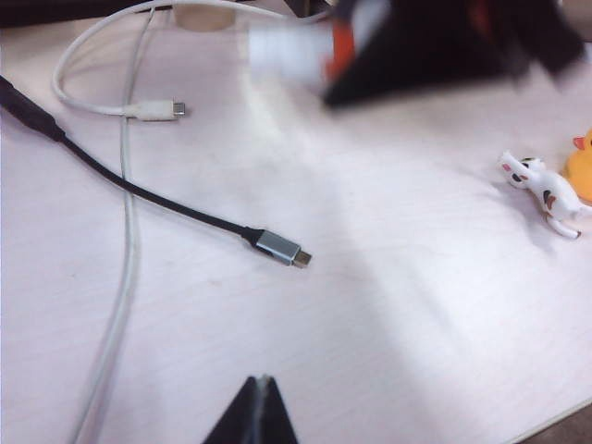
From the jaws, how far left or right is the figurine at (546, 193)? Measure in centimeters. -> right by 13.9 cm
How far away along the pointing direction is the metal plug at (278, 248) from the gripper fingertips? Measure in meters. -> about 0.109 m
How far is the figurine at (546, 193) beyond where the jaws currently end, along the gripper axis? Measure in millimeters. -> about 145 mm
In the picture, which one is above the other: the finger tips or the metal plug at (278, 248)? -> the metal plug at (278, 248)
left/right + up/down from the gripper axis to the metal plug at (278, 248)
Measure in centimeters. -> left by 0.4 cm, down by 3.1 cm
